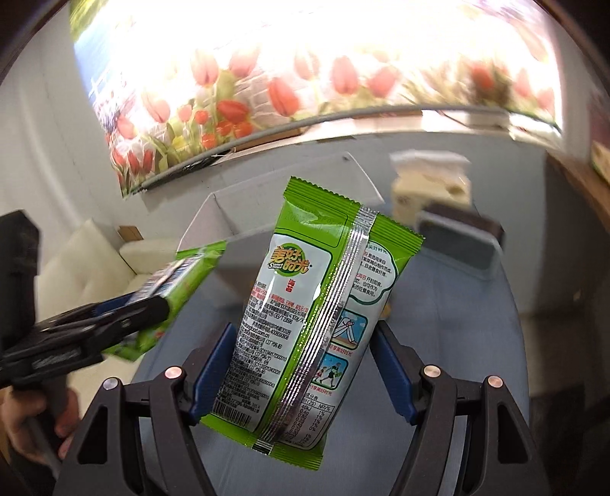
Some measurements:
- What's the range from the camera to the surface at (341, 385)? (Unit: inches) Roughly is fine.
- approximately 4 inches
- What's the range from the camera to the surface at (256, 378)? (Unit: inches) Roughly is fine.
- approximately 4 inches
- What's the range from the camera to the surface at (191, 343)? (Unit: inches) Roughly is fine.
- approximately 13 inches
